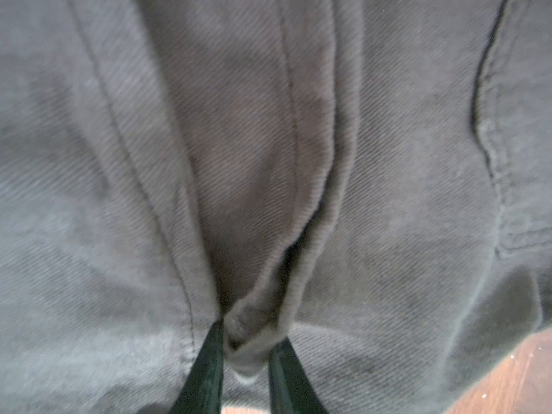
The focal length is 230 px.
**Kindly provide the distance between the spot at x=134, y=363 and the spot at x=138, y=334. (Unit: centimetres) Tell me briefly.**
Around 1.5 cm, point to point.

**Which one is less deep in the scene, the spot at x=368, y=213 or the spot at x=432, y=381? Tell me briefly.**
I'd say the spot at x=368, y=213.

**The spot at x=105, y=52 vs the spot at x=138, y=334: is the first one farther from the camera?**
no

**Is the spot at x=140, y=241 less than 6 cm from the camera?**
no

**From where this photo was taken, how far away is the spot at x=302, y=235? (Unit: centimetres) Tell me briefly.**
About 9.2 cm from the camera.

